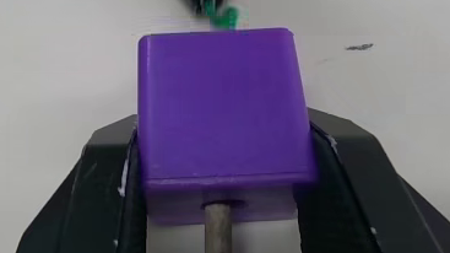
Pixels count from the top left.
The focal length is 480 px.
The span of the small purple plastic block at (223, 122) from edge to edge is 3 cm.
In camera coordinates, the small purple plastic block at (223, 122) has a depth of 8 cm.
